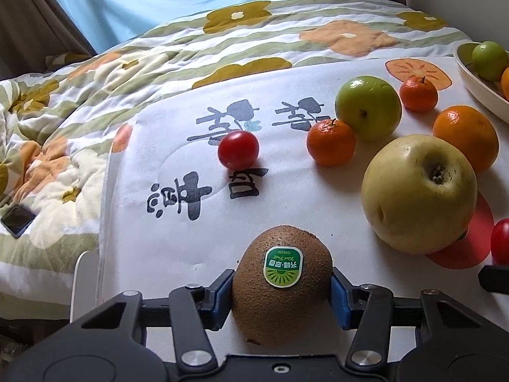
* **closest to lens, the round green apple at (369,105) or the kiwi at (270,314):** kiwi
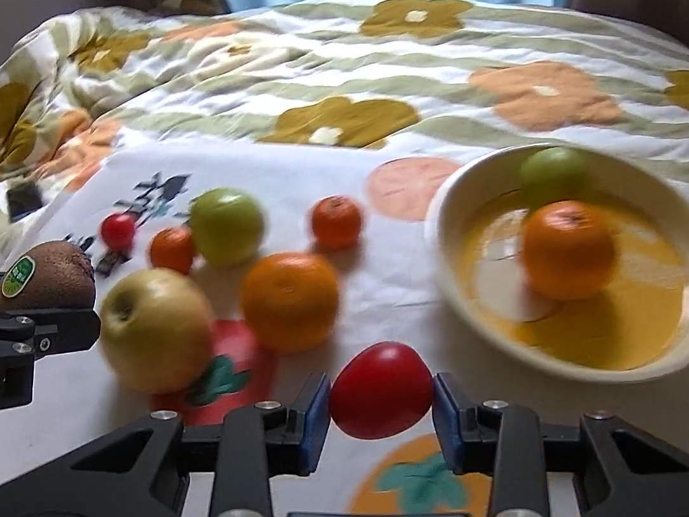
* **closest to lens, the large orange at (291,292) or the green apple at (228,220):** large orange
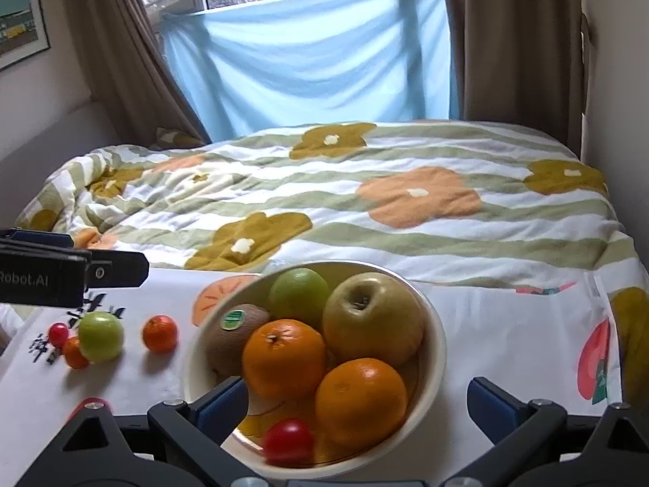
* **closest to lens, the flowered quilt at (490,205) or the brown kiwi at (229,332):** brown kiwi
